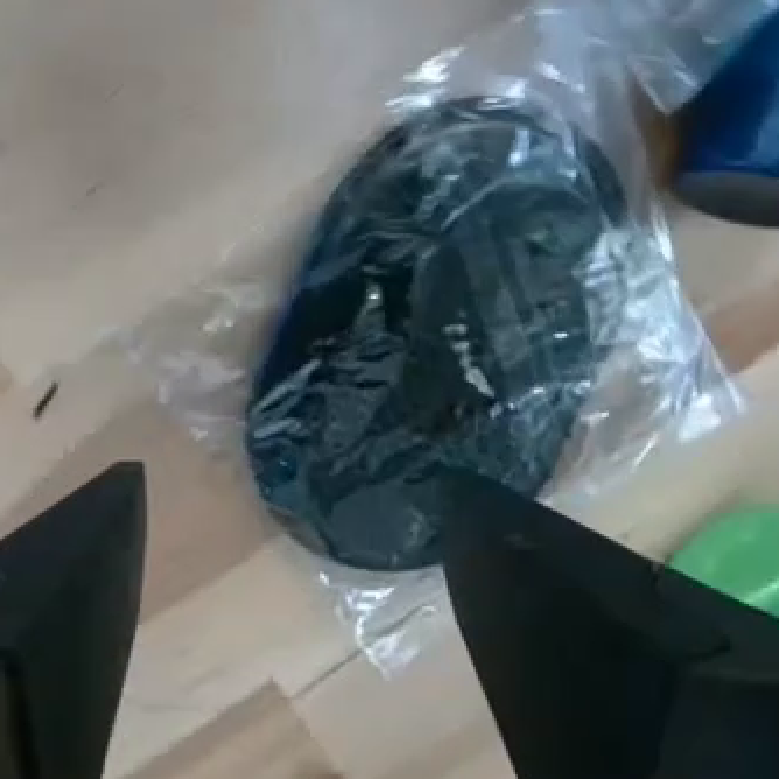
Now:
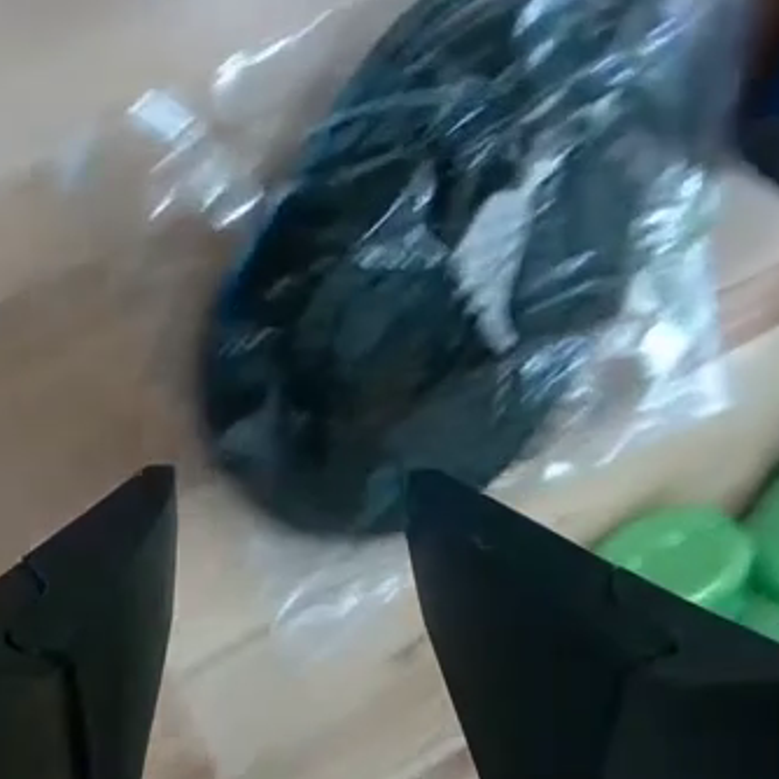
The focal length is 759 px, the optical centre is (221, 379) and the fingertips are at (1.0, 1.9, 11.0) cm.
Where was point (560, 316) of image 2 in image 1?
[536, 364]
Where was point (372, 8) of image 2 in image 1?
[310, 188]
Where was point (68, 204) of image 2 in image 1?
[134, 355]
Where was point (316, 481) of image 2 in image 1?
[360, 526]
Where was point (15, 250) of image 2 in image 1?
[104, 393]
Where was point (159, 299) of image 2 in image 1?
[209, 409]
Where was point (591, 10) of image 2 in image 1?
[482, 145]
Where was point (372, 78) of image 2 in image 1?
[326, 230]
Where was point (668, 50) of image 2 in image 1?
[557, 154]
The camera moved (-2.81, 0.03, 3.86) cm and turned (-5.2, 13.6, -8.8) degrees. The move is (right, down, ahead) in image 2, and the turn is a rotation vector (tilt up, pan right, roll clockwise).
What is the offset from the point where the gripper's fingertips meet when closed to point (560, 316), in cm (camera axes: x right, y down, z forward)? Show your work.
Match in image 1: (536, 364)
Lens distortion: small
With the camera's turn undone = (536, 364) rotated by (5.2, -13.6, 8.8) degrees = (345, 330)
Parallax in x = 345 - 560 = -215 px
Pixels from centre = 345 - 221 = 124 px
Depth = (focal length * move right - pixels from centre * move ahead) / parallax = (759 * (-2.81) - 124 * 3.86) / (-215) = (-2132.79 - 478.64) / (-215) = -2611.43 / (-215) = 12.1 cm
Right of the camera = (x - centre x) * depth / focal length = (560 - 221) * 12.1 / 759 = 5.4 cm
Down from the camera = (y - centre y) * depth / focal length = (316 - 379) * 12.1 / 759 = -1.0 cm
From the fingertips = (right, down, depth) - fingertips = (5.4, -1.0, 12.1) - (1.0, 1.9, 11.0) = (4.4, -2.9, 1.1) cm
Is that point where the fingertips would close? no
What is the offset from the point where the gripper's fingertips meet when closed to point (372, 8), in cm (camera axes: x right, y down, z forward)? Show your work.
Match in image 1: (310, 188)
Lens distortion: small
With the camera's turn undone = (310, 188) rotated by (5.2, -13.6, 8.8) degrees = (164, 116)
Parallax in x = 164 - 372 = -208 px
Pixels from centre = 164 - 221 = -57 px
Depth = (focal length * move right - pixels from centre * move ahead) / parallax = (759 * (-2.81) - (-57) * 3.86) / (-208) = (-2132.79 - (-220.02)) / (-208) = -1912.77 / (-208) = 9.2 cm
Right of the camera = (x - centre x) * depth / focal length = (372 - 221) * 9.2 / 759 = 1.8 cm
Down from the camera = (y - centre y) * depth / focal length = (8 - 379) * 9.2 / 759 = -4.5 cm
From the fingertips = (right, down, depth) - fingertips = (1.8, -4.5, 9.2) - (1.0, 1.9, 11.0) = (0.8, -6.4, -1.8) cm
Is that point where the fingertips would close? no
